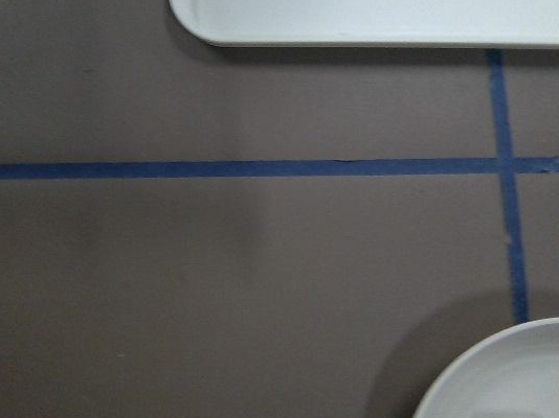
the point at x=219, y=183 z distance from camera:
12 in.
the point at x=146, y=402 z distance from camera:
11 in.
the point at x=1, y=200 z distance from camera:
12 in.
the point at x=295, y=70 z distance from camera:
12 in.
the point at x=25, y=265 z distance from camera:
12 in.
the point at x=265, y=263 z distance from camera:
12 in.
